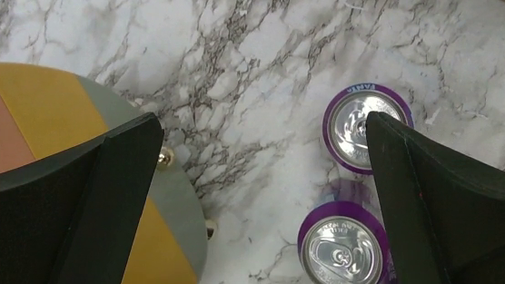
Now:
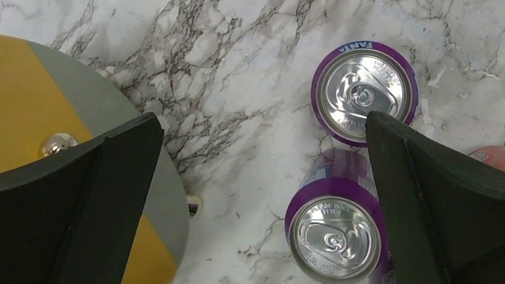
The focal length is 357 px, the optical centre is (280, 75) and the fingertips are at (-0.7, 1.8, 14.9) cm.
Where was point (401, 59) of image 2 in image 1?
[400, 100]
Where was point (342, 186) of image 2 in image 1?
[349, 208]
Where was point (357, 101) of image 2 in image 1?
[362, 134]
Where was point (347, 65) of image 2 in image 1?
[354, 103]
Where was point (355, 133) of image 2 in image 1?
[361, 162]
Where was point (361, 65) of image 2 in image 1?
[365, 104]
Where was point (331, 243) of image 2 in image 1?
[339, 259]
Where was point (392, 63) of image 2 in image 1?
[392, 102]
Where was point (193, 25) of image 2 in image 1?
[215, 64]
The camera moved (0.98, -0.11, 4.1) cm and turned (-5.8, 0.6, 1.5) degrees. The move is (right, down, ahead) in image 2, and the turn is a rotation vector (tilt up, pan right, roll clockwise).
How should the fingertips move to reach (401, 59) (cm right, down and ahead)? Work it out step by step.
Same point in image 1: (400, 100)
Lens distortion: small
Corrected for the turn = (400, 100) rotated by (5.8, -0.6, -1.5) degrees = (396, 61)
Parallax in x = 396 - 401 = -5 px, too small to triangulate
Depth by eye ~ 20.5 cm
Right of the camera = (x - centre x) * depth / focal length = (401 - 280) * 20.5 / 357 = 6.9 cm
Down from the camera = (y - centre y) * depth / focal length = (59 - 75) * 20.5 / 357 = -0.9 cm
Offset = (right, down, depth) - fingertips = (6.9, -0.9, 20.5) - (-0.7, 1.8, 14.9) = (7.6, -2.7, 5.6) cm
Between the fingers? no
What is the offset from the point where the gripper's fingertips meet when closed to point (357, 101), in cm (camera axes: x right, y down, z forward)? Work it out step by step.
Same point in image 1: (362, 134)
Lens distortion: small
Corrected for the turn = (362, 134) rotated by (5.8, -0.6, -1.5) degrees = (358, 95)
Parallax in y = 95 - 101 = -6 px, too small to triangulate
Depth by eye ~ 20.5 cm
Right of the camera = (x - centre x) * depth / focal length = (357 - 280) * 20.5 / 357 = 4.4 cm
Down from the camera = (y - centre y) * depth / focal length = (101 - 75) * 20.5 / 357 = 1.5 cm
Offset = (right, down, depth) - fingertips = (4.4, 1.5, 20.5) - (-0.7, 1.8, 14.9) = (5.1, -0.3, 5.6) cm
Between the fingers? no
